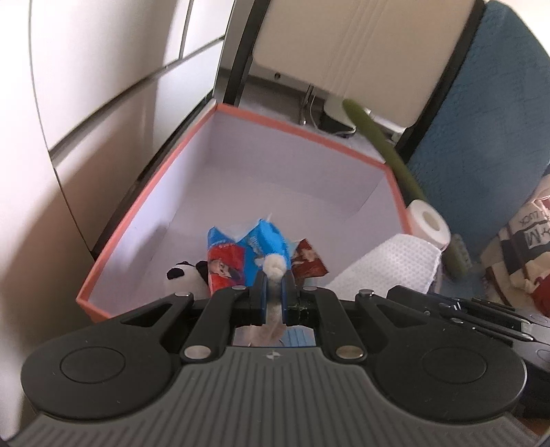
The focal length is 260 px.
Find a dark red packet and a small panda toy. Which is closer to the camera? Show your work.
Dark red packet: at (308, 263), depth ≈ 30.3 cm
Small panda toy: at (186, 279), depth ≈ 23.6 cm
Depths: 23.6 < 30.3
Closer to the camera: small panda toy
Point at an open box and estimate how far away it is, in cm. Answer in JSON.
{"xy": [299, 129], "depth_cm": 38.7}
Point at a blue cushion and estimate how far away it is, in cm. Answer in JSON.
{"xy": [481, 120], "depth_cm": 32.1}
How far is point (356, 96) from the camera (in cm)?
37.2
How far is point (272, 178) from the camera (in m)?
0.450
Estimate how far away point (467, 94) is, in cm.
29.9
